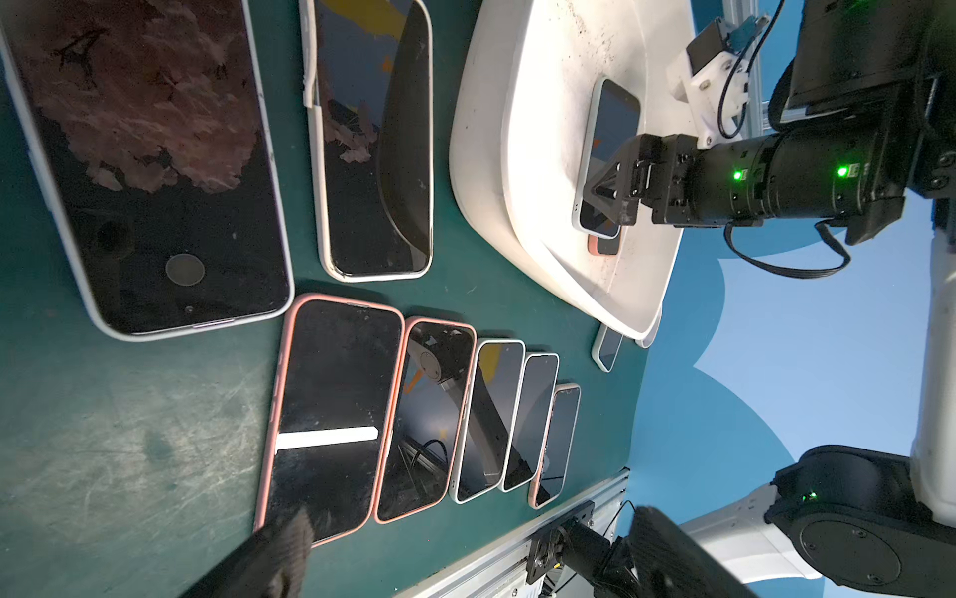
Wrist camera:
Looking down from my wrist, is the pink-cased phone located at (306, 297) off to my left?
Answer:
yes
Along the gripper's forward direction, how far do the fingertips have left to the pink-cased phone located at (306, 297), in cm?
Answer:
About 10.7 centimeters, forward only.
